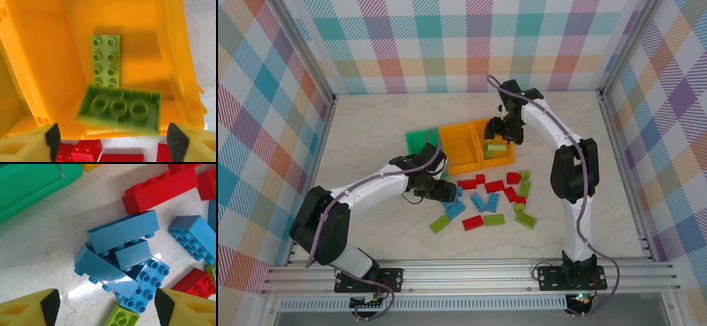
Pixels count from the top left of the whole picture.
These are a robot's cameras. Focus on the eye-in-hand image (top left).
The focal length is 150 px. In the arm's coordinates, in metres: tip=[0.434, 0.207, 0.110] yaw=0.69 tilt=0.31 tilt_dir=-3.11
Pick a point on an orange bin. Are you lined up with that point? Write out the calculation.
Orange bin: at (174, 39)
Going straight down, the gripper lands at: (132, 83)
Error right in the picture ≈ 0.032 m
Error up in the picture ≈ 0.054 m
Picture right, in the arm's axes = (cos(yaw), sin(yaw)) = (cos(0.69), sin(0.69)) = (0.771, 0.637)
Picture up, in the arm's axes = (-sin(yaw), cos(yaw)) = (-0.637, 0.771)
Move = error right · picture right + error up · picture up = 0.032 · (0.771, 0.637) + 0.054 · (-0.637, 0.771) = (-0.010, 0.062) m
Goal = tip + move = (0.434, 0.207) + (-0.010, 0.062) = (0.424, 0.269) m
Length of the move = √((-0.010)² + 0.062²) = 0.063 m
Lined up (within 0.02 m)? 0.063 ≥ 0.02, so no
